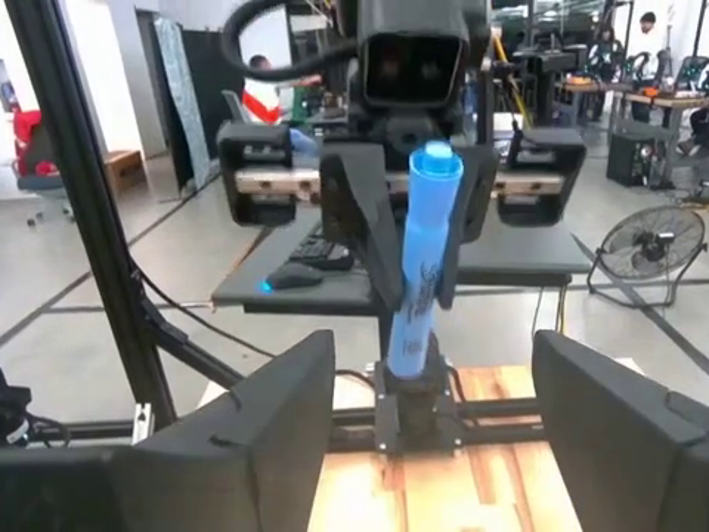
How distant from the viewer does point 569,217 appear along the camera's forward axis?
399.0 cm

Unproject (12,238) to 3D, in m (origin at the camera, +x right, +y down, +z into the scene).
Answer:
(-2.977, -0.239, 4.387)

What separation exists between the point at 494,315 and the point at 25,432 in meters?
2.26

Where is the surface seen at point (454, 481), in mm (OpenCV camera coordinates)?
(135, 289, 630)

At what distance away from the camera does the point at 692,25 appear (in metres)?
4.64

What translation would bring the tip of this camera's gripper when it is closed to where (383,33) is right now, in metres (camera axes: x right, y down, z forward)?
(-0.006, -0.124, 0.106)

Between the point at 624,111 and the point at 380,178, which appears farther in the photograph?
the point at 624,111

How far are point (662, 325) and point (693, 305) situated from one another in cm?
34.6

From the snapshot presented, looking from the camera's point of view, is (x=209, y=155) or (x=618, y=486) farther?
(x=209, y=155)

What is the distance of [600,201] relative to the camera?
428.4 cm

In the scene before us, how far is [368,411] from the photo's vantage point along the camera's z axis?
744 mm

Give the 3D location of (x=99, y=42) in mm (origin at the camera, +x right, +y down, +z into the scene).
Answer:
(-2710, -2395, 5306)

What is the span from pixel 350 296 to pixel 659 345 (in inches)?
78.67

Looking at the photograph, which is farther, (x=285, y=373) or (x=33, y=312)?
(x=33, y=312)

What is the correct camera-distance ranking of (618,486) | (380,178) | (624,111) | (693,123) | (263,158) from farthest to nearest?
(624,111) > (693,123) > (263,158) > (380,178) > (618,486)

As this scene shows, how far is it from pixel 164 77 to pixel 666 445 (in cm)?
614.7

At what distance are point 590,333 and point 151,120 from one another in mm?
5326

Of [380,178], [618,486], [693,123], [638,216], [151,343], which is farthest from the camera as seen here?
[693,123]

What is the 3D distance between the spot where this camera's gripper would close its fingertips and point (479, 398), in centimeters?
70.4

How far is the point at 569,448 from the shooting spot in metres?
0.09

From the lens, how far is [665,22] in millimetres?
4819

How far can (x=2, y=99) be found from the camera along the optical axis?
4955 mm

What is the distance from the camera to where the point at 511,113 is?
117.8cm

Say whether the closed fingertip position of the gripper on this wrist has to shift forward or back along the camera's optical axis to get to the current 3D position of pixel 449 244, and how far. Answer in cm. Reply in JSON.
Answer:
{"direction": "forward", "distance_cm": 9.2}

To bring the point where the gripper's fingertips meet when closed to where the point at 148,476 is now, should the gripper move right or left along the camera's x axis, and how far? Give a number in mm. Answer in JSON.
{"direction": "left", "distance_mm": 34}

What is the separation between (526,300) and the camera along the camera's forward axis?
272.6 centimetres

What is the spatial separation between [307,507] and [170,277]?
140.31 inches
